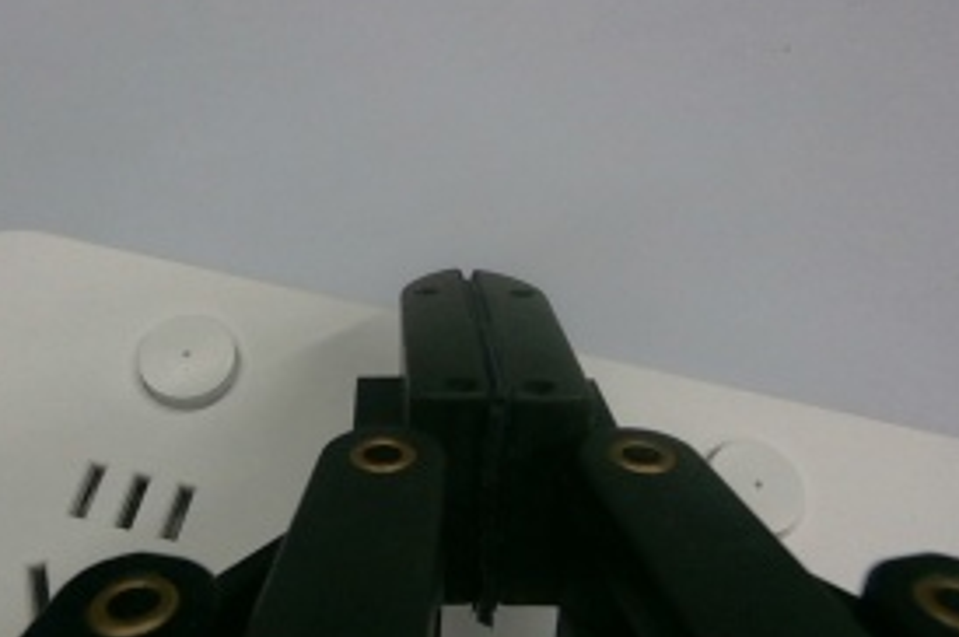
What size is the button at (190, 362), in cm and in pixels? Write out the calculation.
True span ≈ 1.4 cm
Edges: (138, 362), (236, 362)
Span in pixels = 236 − 138 = 98 px
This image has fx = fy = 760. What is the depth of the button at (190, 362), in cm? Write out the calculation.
Depth = focal length × true span ÷ span in pixels = 760 × 1.4 ÷ 98 = 10.9 cm
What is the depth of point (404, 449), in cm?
7.7
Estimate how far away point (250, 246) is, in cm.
16.7
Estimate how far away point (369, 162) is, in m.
0.18
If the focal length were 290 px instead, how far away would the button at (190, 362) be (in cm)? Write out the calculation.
Depth = focal length × true span ÷ span in pixels = 290 × 1.4 ÷ 98 = 4.1 cm
